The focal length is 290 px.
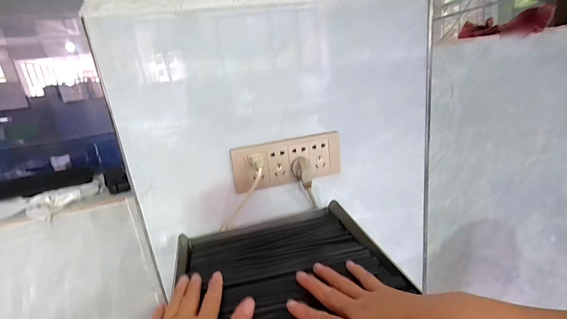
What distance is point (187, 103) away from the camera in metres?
0.437

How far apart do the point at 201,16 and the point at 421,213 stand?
0.560m

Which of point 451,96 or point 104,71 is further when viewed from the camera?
point 451,96

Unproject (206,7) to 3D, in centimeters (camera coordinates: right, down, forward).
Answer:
(-11.1, -21.7, 41.1)

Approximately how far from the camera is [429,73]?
54.2cm

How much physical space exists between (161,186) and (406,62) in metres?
0.482

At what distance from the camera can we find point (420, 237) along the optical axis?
626 mm

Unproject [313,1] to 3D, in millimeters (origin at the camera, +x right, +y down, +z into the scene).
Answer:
(47, -250, 455)

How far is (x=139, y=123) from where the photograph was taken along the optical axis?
42.3 cm

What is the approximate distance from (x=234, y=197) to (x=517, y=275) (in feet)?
3.045

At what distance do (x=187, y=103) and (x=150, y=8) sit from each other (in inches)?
5.32

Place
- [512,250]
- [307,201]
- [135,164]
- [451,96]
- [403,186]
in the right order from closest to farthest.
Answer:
[135,164] → [307,201] → [403,186] → [451,96] → [512,250]

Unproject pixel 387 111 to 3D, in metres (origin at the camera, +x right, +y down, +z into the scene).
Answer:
(0.205, -0.094, 0.564)

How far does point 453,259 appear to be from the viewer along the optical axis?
0.816 meters

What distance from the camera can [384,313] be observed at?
0.237 m

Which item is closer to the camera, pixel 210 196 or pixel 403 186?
pixel 210 196

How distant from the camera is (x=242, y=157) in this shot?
0.469 metres

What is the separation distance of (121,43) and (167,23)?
6.7 cm

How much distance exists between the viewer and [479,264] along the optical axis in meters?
0.874

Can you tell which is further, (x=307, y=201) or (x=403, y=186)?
(x=403, y=186)

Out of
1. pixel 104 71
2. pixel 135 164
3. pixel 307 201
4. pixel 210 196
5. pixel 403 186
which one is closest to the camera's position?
pixel 104 71

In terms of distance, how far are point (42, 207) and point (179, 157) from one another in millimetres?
286

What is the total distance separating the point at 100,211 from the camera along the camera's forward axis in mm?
525
